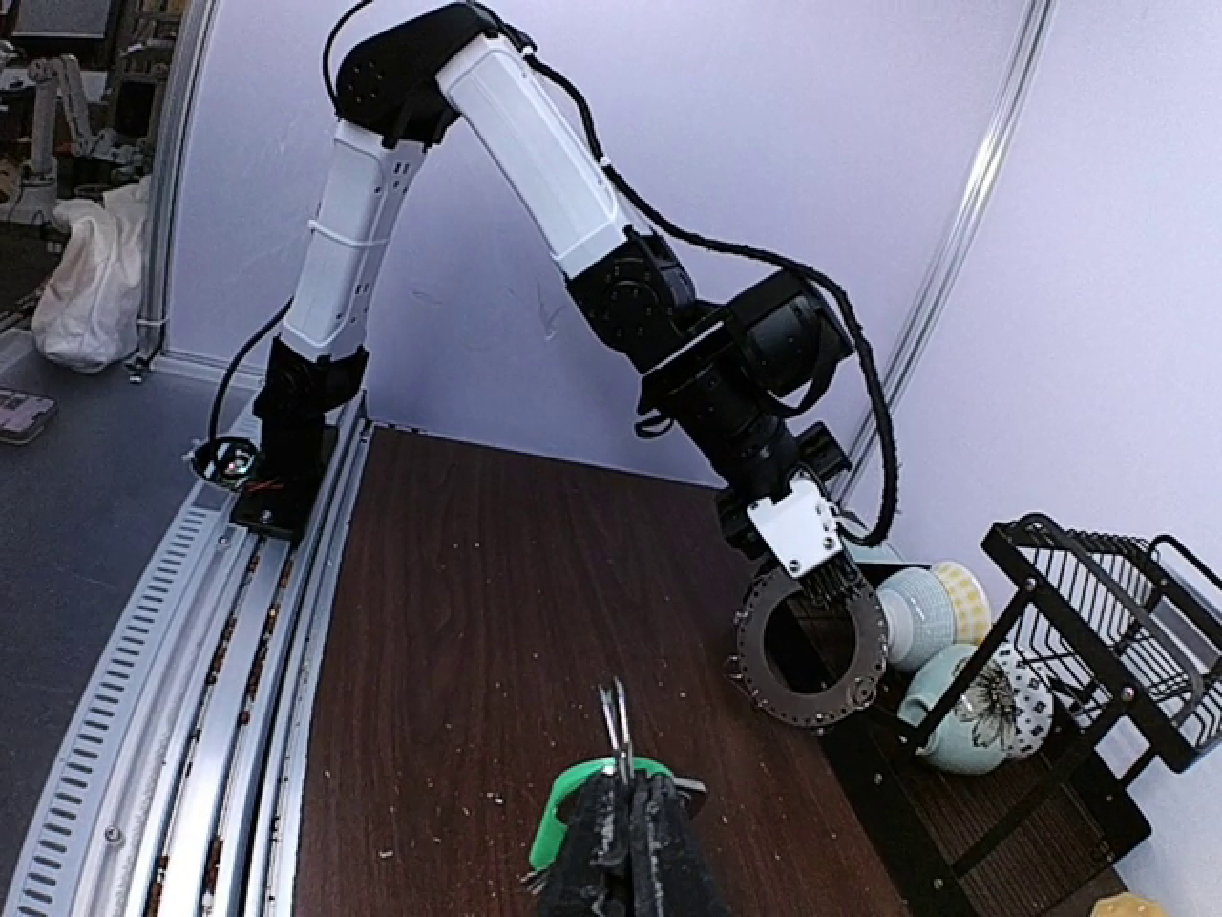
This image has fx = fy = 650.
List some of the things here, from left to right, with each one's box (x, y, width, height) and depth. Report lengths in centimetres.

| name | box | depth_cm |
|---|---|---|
| white plastic bag | [31, 178, 118, 195] | 54.0 |
| black dish rack | [823, 514, 399, 403] | 46.0 |
| white ceramic cup | [930, 562, 63, 82] | 56.8 |
| white ceramic cup | [993, 642, 63, 118] | 45.8 |

